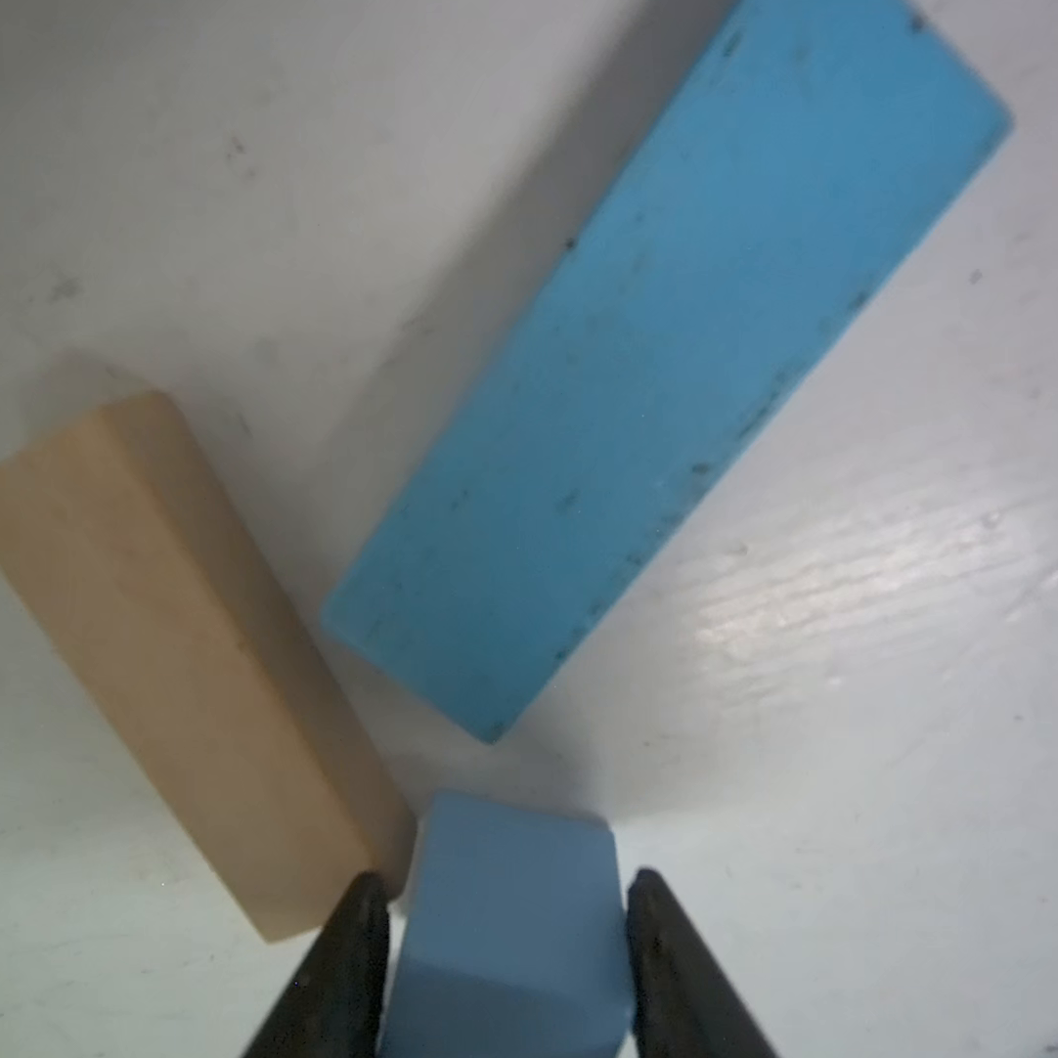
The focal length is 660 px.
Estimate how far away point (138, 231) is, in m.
0.082
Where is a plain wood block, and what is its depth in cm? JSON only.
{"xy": [106, 524], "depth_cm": 8.0}
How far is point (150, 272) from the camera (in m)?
0.083
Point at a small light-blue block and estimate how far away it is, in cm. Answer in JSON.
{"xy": [510, 992], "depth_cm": 7.9}
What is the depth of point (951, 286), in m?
0.077
